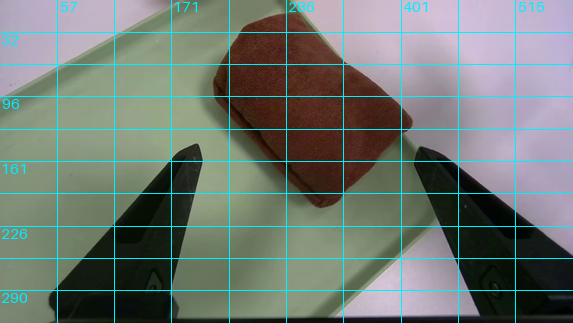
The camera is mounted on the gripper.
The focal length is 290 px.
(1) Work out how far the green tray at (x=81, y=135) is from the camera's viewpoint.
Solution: roughly 22.0 cm
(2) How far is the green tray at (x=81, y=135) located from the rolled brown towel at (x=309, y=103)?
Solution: roughly 17.8 cm
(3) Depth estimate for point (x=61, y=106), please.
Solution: roughly 22.3 cm
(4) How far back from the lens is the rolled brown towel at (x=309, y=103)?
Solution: roughly 17.8 cm
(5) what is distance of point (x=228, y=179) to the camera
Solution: roughly 22.4 cm
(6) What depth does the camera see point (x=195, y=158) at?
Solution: roughly 11.7 cm
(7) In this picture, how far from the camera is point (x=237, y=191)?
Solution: roughly 22.3 cm
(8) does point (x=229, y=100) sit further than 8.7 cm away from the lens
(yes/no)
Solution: yes
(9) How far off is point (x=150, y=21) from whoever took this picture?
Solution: roughly 23.7 cm
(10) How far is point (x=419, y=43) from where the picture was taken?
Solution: roughly 26.7 cm
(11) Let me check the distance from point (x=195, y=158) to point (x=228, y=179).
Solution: roughly 10.8 cm
